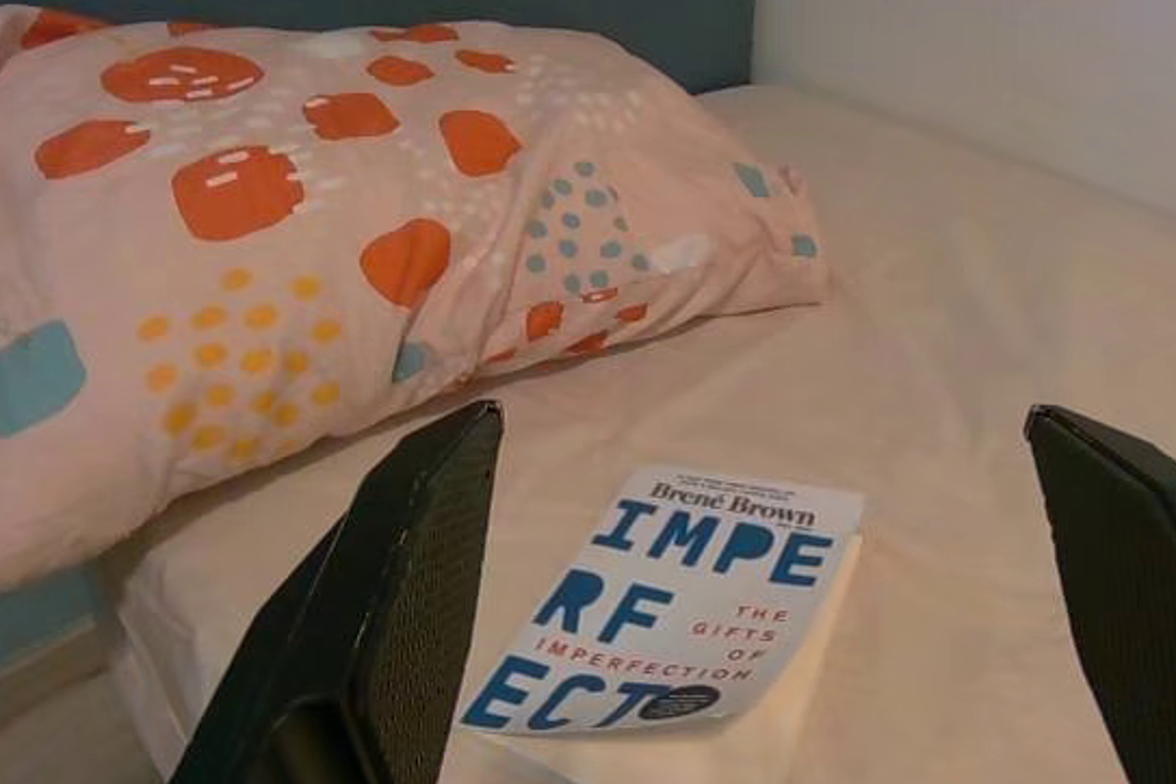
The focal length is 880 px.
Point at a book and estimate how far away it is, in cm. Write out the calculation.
Pixel: (670, 598)
Edge pixels: (569, 566), (813, 688)
Size in the image = √((813 − 569)² + (688 − 566)²) = 273 px
Real size ≈ 13.6 cm
Distance = focal length × real size / size in the image = 880 × 13.6 / 273 = 43.8 cm
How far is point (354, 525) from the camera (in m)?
0.080
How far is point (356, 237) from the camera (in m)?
0.508
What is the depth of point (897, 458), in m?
0.564
